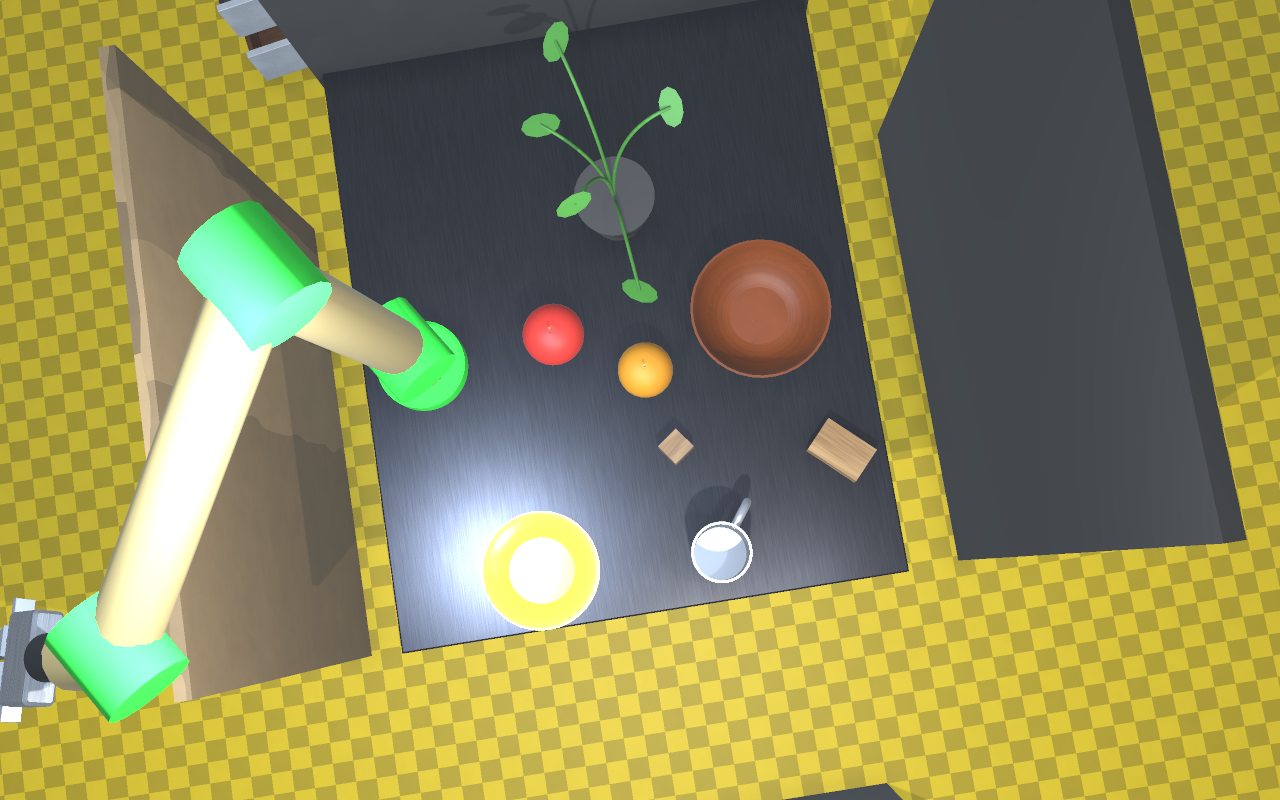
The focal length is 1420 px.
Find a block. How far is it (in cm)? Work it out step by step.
Position in the image: (841, 450)
Edges: (817, 434), (865, 466)
Apparent size = sqrt((865 - 817)**2 + (466 - 434)**2) = 58 px
Actual size ~ 6.9 cm
Depth = focal length * actual size / apparent size = 1420 * 6.9 / 58 = 168.9 cm
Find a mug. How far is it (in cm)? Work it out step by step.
Position in the image: (723, 549)
Edges: (693, 542), (749, 539)
Apparent size = sqrt((749 - 693)**2 + (542 - 539)**2) = 56 px
Actual size ~ 6.7 cm
Depth = focal length * actual size / apparent size = 1420 * 6.7 / 56 = 169.9 cm
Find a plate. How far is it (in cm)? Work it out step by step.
Position in the image: (540, 570)
Edges: (541, 511), (541, 630)
Apparent size = 630 - 511 = 119 px
Actual size ~ 14.1 cm
Depth = focal length * actual size / apparent size = 1420 * 14.1 / 119 = 168.3 cm
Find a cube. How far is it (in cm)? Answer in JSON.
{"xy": [676, 447], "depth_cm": 169.0}
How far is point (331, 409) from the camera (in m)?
2.441
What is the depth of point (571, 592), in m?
1.696
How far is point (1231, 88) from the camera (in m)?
2.510
